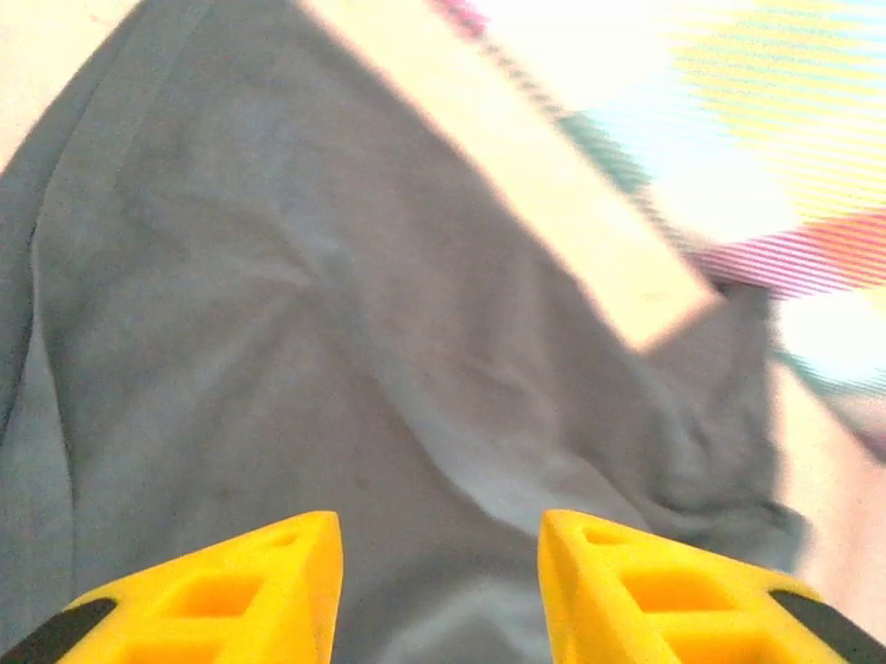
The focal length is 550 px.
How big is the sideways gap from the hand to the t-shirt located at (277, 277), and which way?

8.2 cm left, more or less.

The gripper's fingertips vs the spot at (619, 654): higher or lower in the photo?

The gripper's fingertips are higher in the photo.

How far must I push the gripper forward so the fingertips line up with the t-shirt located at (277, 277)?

Around 19.9 cm forward.

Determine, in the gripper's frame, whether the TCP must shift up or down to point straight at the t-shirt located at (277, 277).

The gripper should go down.

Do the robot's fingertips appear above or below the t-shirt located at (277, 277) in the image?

In the image, the robot's fingertips are below the t-shirt located at (277, 277).

